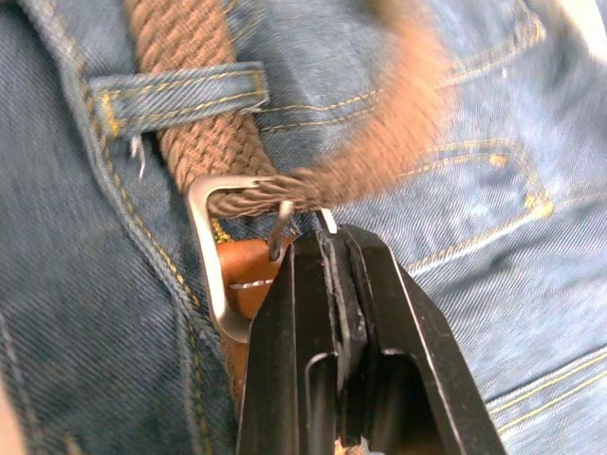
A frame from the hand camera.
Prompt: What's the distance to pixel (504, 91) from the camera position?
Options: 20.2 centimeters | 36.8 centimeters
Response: 20.2 centimeters

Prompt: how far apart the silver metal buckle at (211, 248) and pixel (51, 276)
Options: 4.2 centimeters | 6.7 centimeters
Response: 4.2 centimeters

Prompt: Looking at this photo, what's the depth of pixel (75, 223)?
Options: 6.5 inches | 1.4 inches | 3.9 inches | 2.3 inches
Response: 3.9 inches

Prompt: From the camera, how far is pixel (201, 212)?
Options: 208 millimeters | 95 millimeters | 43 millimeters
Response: 95 millimeters

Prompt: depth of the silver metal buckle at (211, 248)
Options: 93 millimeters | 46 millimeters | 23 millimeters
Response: 93 millimeters

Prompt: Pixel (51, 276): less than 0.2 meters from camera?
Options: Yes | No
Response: Yes

